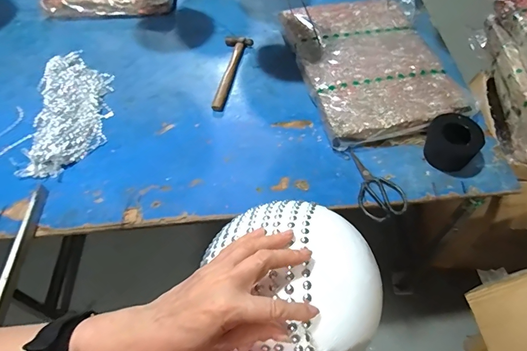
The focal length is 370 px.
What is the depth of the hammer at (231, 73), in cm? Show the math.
Opposite edges: (245, 37), (212, 110)
Actual span across the line of sight ≈ 20.6 cm
Span in pixels = √((245 − 212)² + (110 − 37)²) = 80 px
Distance from the camera = focal length × actual span ÷ span in pixels = 370 × 20.6 ÷ 80 = 95.3 cm
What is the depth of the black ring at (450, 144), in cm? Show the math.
Opposite edges: (424, 144), (484, 144)
Actual span across the line of sight ≈ 13.3 cm
Span in pixels = 484 − 424 = 60 px
Distance from the camera = focal length × actual span ÷ span in pixels = 370 × 13.3 ÷ 60 = 82.0 cm
